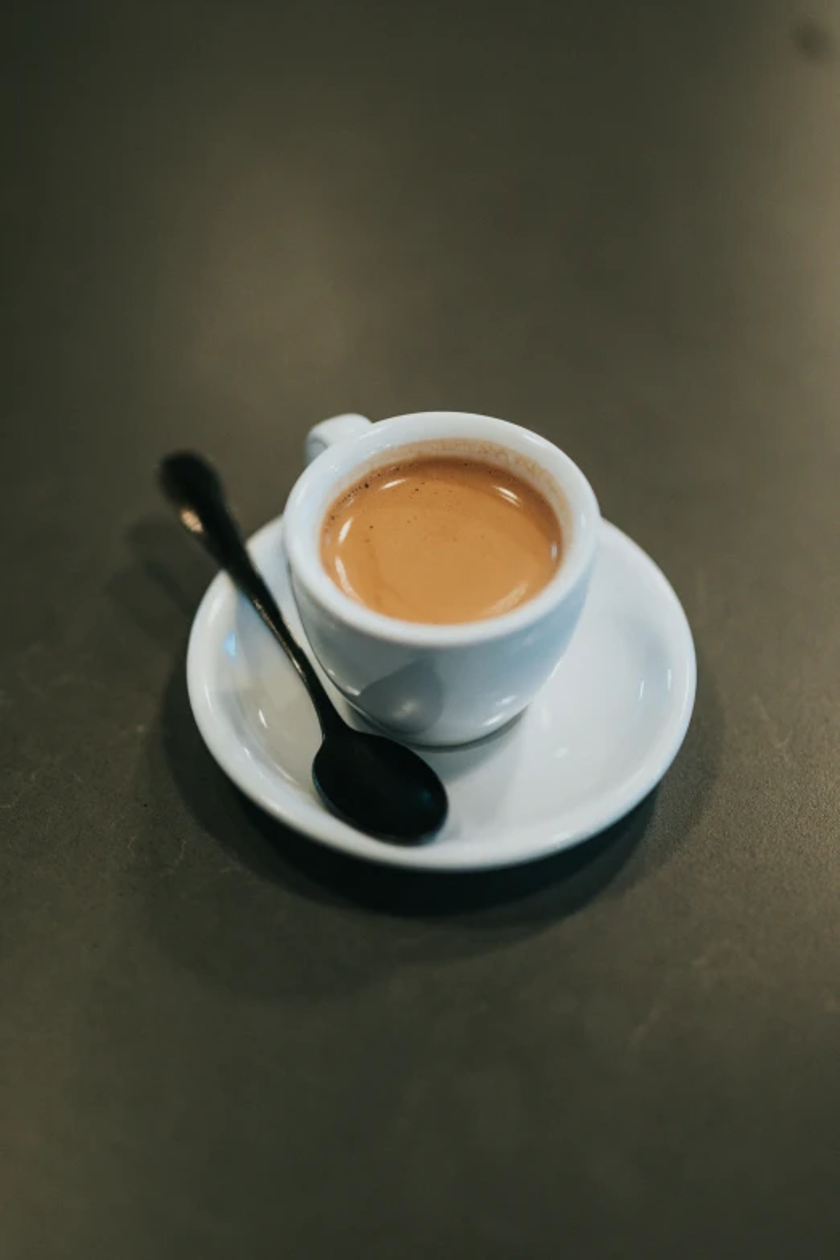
If you measured the longest edge of the black spoon at (343, 752) and of the spoon handle at (234, 559), which would be greater?
black spoon
Give your best guess for how wide the white coffee cup at (435, 654) is. [m]
0.071
What's the grasp width for the white saucer at (486, 778)? [m]
0.115
From where this photo was taken, how far away is the spoon handle at (234, 559)? [m]
0.318
